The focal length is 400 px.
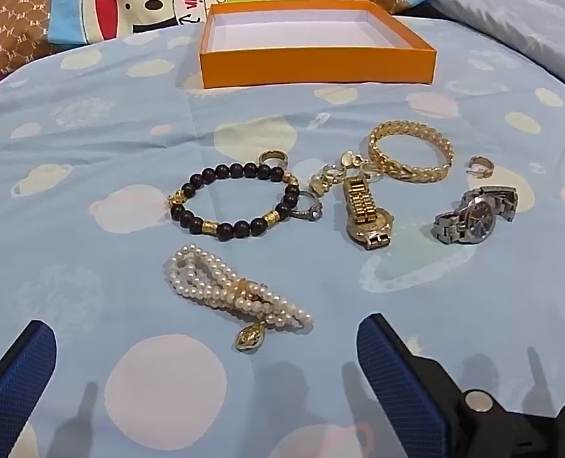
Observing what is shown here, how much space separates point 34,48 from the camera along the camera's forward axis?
46.4 cm

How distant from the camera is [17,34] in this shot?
1.483 ft

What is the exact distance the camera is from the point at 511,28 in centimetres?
41.0

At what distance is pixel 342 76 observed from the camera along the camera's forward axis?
1.049 feet

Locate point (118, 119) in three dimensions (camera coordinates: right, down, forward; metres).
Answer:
(-0.126, -0.086, 0.286)

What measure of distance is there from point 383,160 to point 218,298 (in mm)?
131

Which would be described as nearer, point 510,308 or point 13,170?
point 510,308

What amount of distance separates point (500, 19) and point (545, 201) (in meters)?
0.356

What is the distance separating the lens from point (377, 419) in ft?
0.435

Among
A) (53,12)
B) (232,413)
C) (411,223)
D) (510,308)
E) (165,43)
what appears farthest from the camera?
(53,12)

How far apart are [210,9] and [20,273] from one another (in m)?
0.388

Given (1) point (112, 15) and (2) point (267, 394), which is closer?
(2) point (267, 394)

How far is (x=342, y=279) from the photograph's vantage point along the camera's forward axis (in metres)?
0.179

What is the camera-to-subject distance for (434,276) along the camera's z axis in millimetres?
178

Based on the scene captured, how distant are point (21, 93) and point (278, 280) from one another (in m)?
0.356

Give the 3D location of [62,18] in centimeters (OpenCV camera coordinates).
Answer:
(-31.2, -31.3, 46.5)

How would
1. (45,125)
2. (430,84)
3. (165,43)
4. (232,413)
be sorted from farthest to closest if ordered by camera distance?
(165,43)
(430,84)
(45,125)
(232,413)

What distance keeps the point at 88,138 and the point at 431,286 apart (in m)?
0.251

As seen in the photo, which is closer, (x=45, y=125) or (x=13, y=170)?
(x=13, y=170)

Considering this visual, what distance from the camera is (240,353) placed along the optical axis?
0.499 feet

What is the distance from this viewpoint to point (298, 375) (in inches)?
5.73

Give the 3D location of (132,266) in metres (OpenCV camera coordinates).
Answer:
(-0.071, 0.019, 0.182)

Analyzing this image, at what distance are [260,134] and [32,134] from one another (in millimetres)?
190
